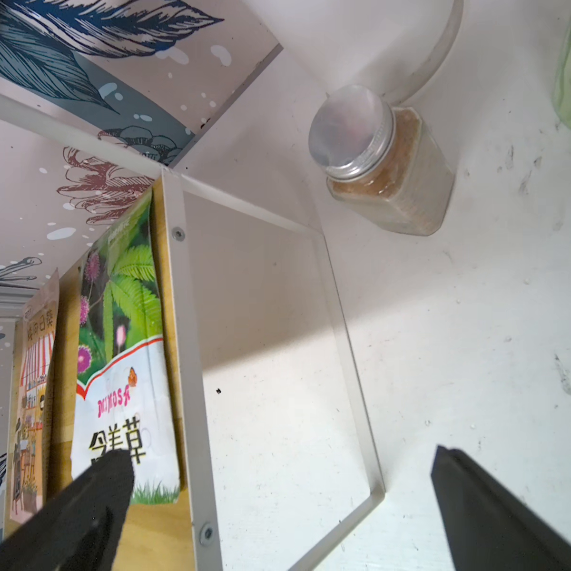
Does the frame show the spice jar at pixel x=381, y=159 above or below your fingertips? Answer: Above
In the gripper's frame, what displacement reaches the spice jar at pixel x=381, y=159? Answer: 1.9 inches right, 2.7 inches up, 4.2 inches forward
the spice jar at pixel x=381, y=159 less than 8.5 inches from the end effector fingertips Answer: Yep
